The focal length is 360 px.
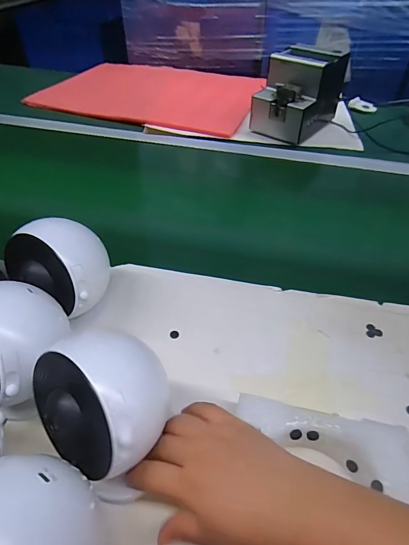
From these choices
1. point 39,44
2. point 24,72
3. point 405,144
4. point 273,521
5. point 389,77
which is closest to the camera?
point 273,521

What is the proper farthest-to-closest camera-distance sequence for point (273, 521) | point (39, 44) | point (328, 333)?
point (39, 44) > point (328, 333) > point (273, 521)

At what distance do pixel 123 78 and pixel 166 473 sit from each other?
107.8 centimetres

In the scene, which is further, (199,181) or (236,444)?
(199,181)

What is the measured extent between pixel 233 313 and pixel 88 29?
92.96 inches

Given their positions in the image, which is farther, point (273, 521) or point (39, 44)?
point (39, 44)

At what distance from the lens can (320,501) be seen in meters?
0.239

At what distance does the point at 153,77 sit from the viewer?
105.5cm

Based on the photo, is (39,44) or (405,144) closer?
(405,144)

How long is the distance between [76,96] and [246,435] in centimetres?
95.4

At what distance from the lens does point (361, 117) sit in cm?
94.0

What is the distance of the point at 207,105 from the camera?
91.0 centimetres

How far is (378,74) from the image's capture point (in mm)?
1015

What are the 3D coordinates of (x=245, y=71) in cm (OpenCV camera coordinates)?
(12.2, -60.5, 109.1)

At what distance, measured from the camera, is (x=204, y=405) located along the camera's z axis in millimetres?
293

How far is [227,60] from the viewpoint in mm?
1083

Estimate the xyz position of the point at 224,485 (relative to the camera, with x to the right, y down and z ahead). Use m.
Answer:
(0.014, 0.144, 0.245)

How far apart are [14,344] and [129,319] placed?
0.504 ft

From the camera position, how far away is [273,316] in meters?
0.436

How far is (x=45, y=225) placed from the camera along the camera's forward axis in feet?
1.186

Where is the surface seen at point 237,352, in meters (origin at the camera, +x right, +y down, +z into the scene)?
(0.037, 0.090, 0.404)

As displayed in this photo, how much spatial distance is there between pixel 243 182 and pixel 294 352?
919 millimetres

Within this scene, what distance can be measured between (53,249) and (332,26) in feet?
3.408
